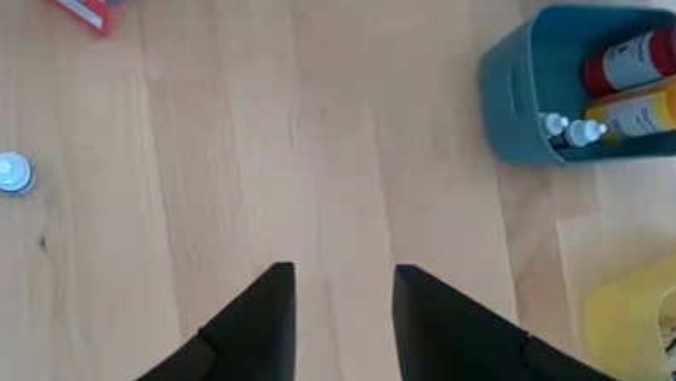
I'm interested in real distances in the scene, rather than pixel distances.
Euclidean point column 383, row 344–point column 282, row 175: 126 millimeters.
range to point column 331, row 43: 363 millimeters.
farthest of point column 493, row 325 and point column 316, row 181: Point column 316, row 181.
camera-nearest of point column 589, row 206 and point column 282, row 175: Point column 282, row 175.
nearer item, point column 383, row 344 vs point column 505, row 374: Point column 505, row 374.
Euclidean point column 493, row 325–point column 316, row 181: 275 millimeters.
est. distance point column 589, row 206 to point column 331, row 43: 238 millimeters.
